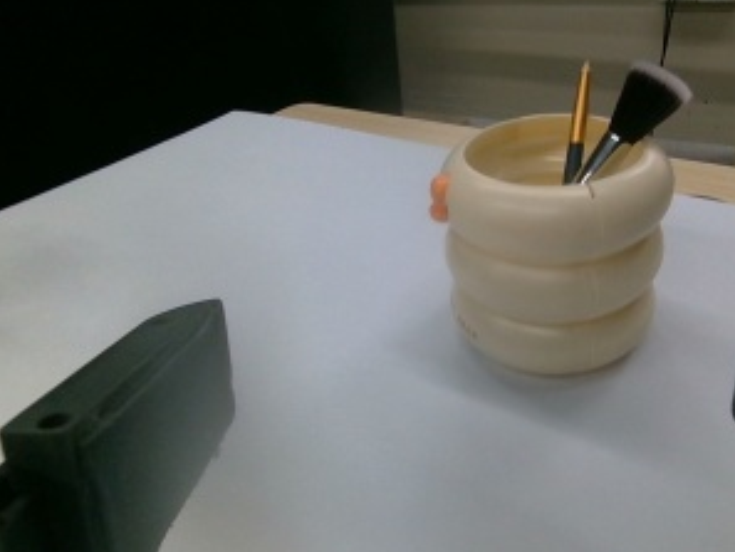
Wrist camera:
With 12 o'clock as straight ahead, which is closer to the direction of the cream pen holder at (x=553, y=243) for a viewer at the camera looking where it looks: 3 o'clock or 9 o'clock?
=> 3 o'clock
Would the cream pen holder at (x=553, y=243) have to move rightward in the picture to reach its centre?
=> no
